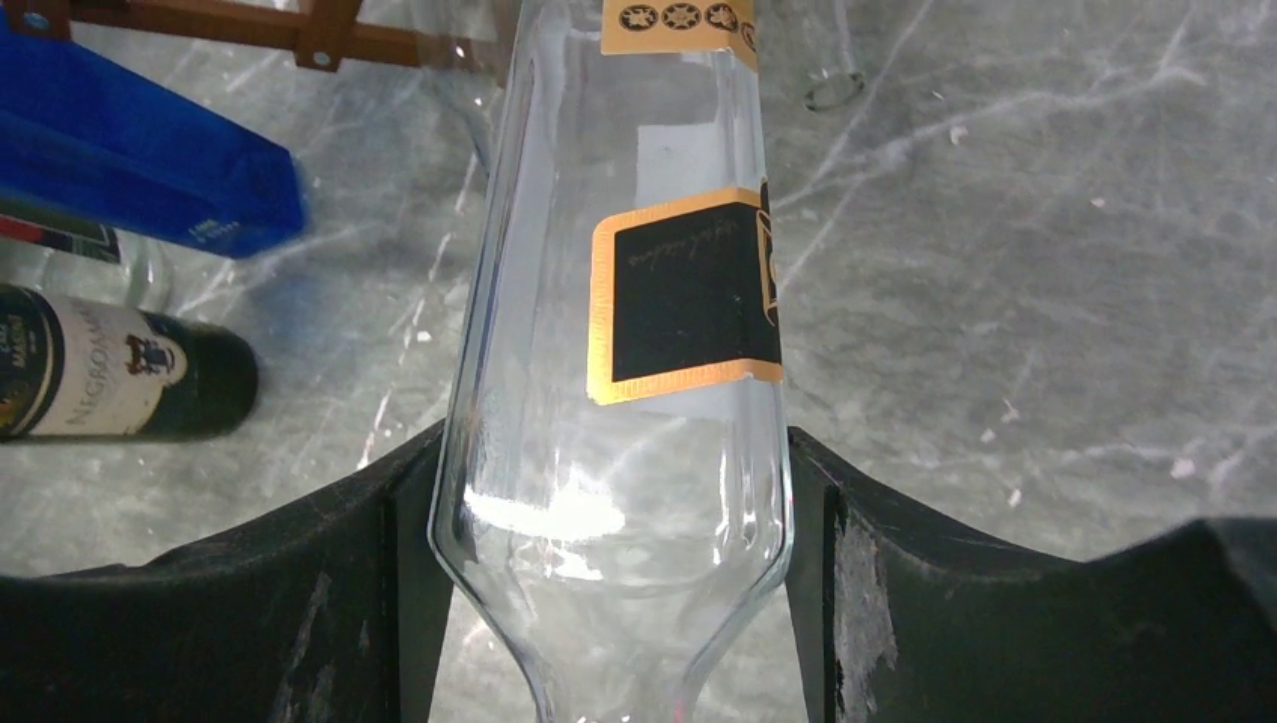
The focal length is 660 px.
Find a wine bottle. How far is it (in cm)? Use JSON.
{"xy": [113, 369], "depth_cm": 31.1}
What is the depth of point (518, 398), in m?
0.12
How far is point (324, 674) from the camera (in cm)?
8.2
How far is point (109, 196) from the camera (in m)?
0.32
